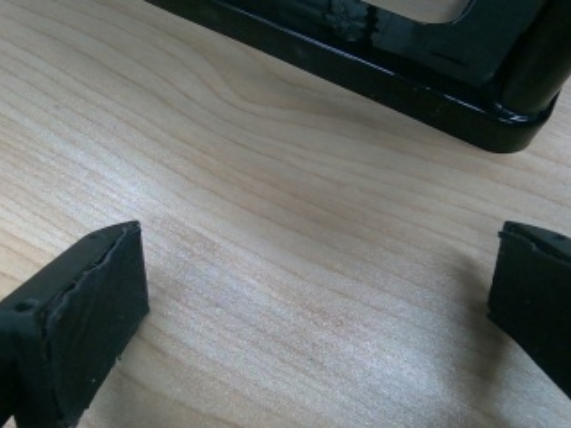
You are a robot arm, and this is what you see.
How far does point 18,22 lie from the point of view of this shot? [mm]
Roughly 149 mm from the viewpoint.
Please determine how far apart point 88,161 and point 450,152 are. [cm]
Just about 11.1 cm.
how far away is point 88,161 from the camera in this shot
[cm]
Point 88,161 sits about 11.9 cm away.
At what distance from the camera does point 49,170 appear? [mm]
Approximately 117 mm.
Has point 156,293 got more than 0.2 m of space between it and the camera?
no
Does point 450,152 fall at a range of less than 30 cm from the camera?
yes
